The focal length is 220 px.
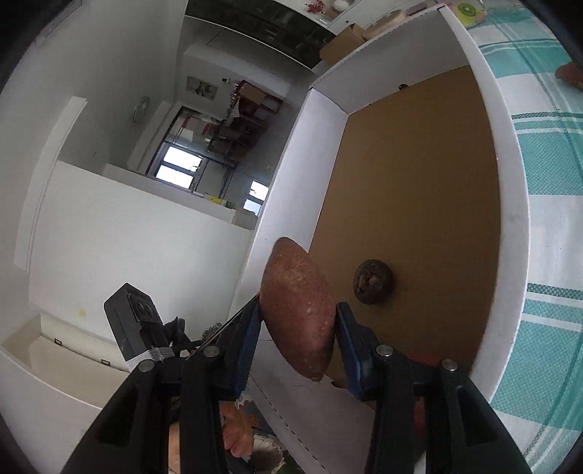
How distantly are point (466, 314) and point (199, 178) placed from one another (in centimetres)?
541.0

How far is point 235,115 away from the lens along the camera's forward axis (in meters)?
3.321

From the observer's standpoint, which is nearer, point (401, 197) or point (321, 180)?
point (401, 197)

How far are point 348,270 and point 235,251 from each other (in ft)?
5.988

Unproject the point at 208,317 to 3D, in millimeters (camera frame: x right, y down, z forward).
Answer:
(-807, 623, 1926)

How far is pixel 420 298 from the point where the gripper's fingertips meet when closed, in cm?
12.6

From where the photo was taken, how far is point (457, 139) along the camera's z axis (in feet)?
0.583

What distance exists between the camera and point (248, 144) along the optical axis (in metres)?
4.132

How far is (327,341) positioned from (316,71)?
348.3 cm

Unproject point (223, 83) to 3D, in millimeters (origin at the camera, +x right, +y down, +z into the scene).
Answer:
(-1376, -3238, 3297)

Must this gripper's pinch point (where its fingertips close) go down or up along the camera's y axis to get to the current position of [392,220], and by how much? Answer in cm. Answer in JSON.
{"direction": "up", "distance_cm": 7.2}

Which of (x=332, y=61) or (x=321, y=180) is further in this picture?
(x=332, y=61)

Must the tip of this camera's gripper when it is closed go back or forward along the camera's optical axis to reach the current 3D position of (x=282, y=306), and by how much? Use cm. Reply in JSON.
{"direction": "back", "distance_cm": 2.9}

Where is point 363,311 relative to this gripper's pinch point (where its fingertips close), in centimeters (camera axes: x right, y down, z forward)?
(7.4, 3.0, 10.3)

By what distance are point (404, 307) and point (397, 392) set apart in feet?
0.520

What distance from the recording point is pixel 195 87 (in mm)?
3384

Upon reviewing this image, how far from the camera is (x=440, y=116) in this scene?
0.654ft

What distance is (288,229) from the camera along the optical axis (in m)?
0.334

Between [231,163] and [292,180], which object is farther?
[231,163]

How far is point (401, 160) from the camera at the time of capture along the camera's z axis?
246 mm

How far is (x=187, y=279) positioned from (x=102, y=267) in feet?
2.513

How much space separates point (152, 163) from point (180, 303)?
3.674 m

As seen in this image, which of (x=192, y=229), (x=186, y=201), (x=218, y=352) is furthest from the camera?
(x=186, y=201)

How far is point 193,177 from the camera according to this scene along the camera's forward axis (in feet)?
15.161

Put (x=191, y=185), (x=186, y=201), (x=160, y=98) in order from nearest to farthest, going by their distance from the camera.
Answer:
(x=186, y=201) → (x=160, y=98) → (x=191, y=185)

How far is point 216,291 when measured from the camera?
1.950 m

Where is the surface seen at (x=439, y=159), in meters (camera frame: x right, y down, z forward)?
(0.161, -0.101, 0.197)
